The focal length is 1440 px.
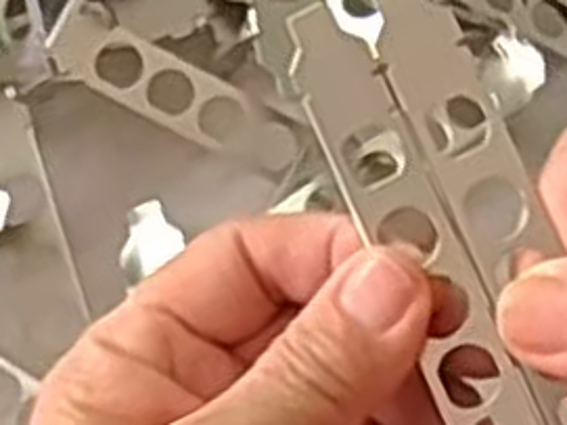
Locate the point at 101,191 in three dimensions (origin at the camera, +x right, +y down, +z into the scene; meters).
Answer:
(-0.049, -0.006, 0.392)

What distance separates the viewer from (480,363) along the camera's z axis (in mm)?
296

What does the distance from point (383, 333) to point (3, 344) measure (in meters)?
0.117

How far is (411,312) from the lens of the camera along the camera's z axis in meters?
0.293

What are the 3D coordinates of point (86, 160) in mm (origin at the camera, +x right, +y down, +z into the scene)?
(-53, -14, 394)

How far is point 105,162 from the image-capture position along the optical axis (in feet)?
1.292

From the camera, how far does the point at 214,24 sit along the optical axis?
0.397 m

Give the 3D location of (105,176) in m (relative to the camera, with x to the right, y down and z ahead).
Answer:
(-0.048, -0.010, 0.393)

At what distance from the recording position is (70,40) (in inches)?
15.32

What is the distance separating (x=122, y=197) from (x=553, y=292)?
14.5 cm

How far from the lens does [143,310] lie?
1.015 feet

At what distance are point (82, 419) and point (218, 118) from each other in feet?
0.380

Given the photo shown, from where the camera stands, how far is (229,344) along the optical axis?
0.315 metres

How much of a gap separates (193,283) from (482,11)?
13.6 centimetres

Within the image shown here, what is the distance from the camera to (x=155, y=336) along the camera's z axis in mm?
307

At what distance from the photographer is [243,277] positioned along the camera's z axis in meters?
0.313

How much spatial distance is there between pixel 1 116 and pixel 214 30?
62 millimetres
